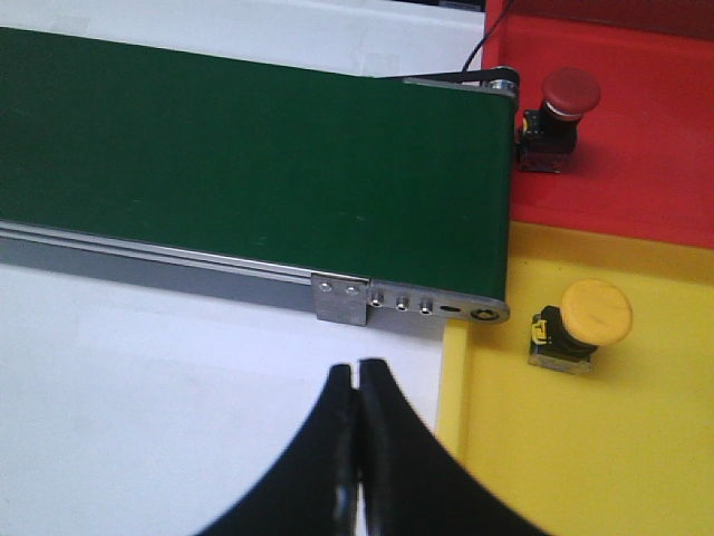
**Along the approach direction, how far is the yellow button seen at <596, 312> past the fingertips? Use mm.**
170 millimetres

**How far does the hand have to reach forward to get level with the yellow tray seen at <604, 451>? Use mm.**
175 millimetres

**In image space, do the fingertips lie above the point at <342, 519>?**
yes

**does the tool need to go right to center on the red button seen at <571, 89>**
yes

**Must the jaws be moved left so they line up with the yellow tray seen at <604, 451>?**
no

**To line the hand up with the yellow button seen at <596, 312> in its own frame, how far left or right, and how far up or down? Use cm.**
right by 12.6 centimetres, then down by 6.2 centimetres

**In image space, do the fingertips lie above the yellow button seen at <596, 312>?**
no

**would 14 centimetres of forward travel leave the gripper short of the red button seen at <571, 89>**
yes

